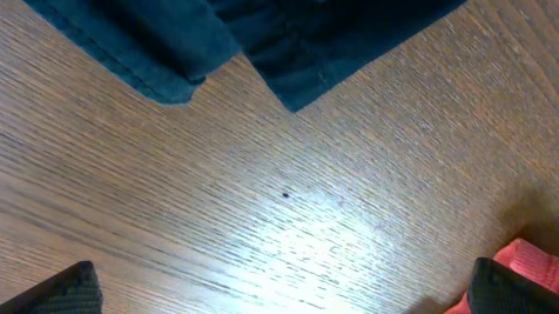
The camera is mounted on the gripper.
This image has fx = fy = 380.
Could you work out how far sideways the hand must move to line up with the navy garment seen at (167, 1), in millimeters? Answer in a sentence.
=> Measured left/right from the fingertips, the navy garment seen at (167, 1) sits 28 mm left.
Tell me whether the navy garment seen at (167, 1) is above or below the gripper axis in the wrist view, and how far. (Unit: millimeters) Answer in a sentence.
=> The end-effector-frame vertical offset from the gripper line to the navy garment seen at (167, 1) comes out to 63 mm up.
Along the approach direction, how far is the navy garment seen at (167, 1) past the fingertips, in millimeters? Answer in a sentence.
=> In the gripper's forward direction, the gap from the tips to the navy garment seen at (167, 1) measures 25 mm.
